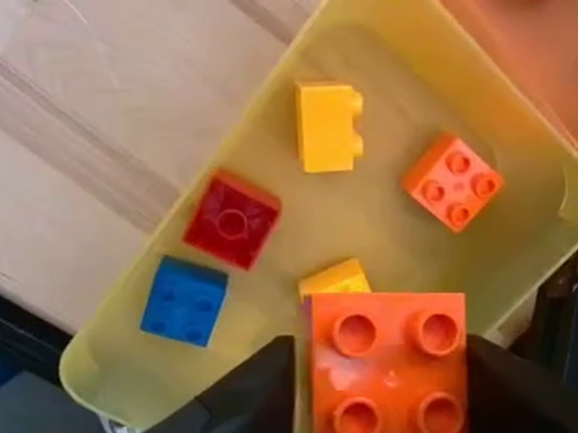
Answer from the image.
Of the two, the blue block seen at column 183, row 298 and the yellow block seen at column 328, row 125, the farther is the blue block.
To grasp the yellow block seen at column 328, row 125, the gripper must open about 2.2 cm.
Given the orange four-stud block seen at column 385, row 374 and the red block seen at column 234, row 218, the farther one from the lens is the red block.
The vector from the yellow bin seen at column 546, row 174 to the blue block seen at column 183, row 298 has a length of 16.5 cm.
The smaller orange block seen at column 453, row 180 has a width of 3.4 cm.
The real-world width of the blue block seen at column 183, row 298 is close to 3.1 cm.
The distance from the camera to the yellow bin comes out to 20.7 cm.
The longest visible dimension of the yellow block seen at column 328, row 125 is 3.3 cm.
